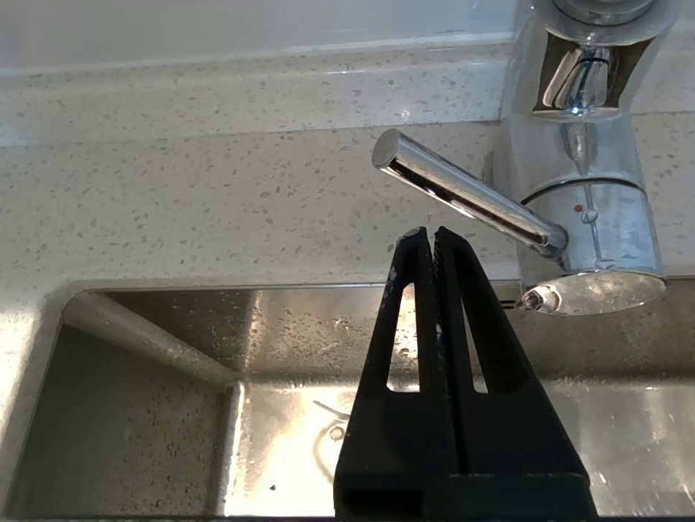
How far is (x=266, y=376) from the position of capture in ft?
1.412

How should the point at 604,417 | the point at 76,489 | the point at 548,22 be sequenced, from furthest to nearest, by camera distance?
the point at 604,417, the point at 76,489, the point at 548,22

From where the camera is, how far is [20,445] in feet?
0.784

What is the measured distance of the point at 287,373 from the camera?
1.366 feet

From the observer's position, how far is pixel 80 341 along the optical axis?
26.6 cm

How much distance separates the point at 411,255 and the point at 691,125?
18.1 cm

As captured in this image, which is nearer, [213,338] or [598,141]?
[598,141]

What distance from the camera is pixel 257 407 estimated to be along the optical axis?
44.2 centimetres

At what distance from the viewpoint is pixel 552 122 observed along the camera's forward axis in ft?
0.521

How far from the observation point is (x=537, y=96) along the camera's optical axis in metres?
0.155

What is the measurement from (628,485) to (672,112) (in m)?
0.310

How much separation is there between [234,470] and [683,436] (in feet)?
1.276

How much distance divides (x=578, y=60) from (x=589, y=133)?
0.026 metres

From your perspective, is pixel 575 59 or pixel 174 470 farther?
pixel 174 470

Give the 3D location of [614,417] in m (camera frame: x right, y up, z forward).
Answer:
(0.232, -0.136, 0.387)

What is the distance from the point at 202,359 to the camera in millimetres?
368

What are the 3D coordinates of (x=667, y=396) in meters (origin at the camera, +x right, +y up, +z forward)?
(0.278, -0.117, 0.382)

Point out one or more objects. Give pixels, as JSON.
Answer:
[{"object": "faucet", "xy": [583, 180]}]
